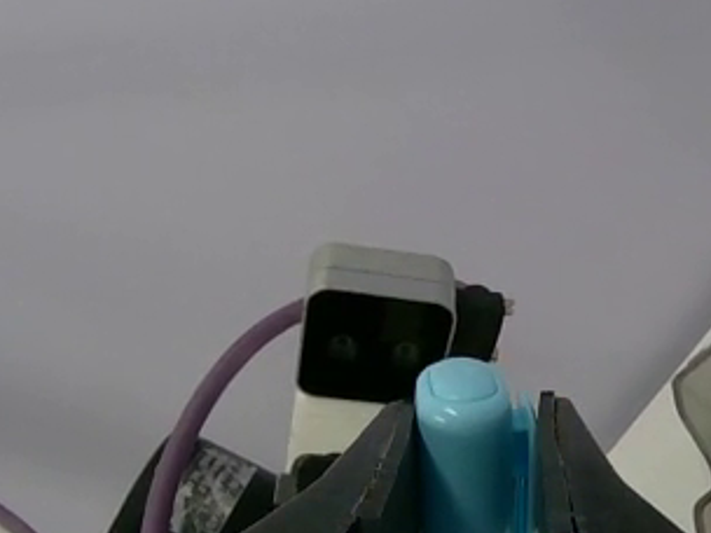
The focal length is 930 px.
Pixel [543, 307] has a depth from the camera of 73 cm.
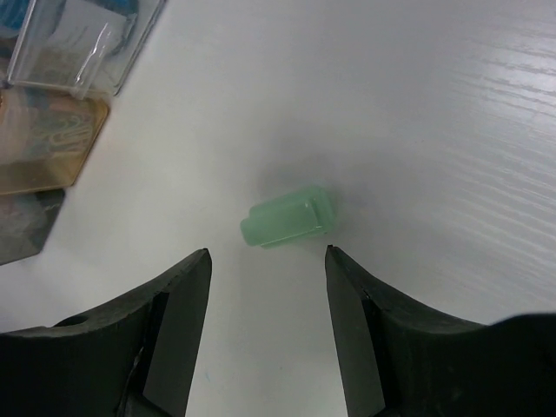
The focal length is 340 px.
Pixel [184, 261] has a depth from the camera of 13 cm.
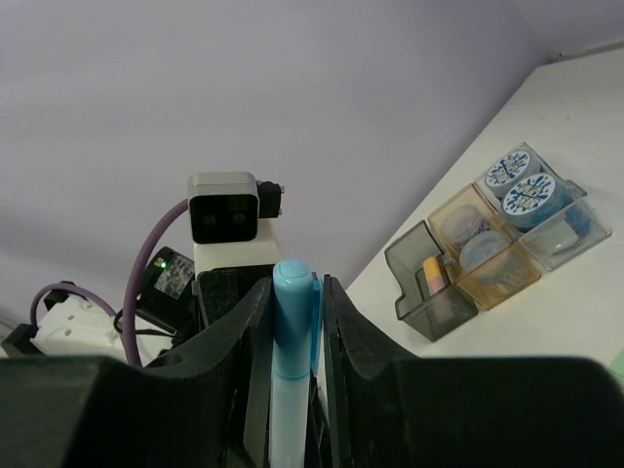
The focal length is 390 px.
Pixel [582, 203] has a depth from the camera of 38 cm.
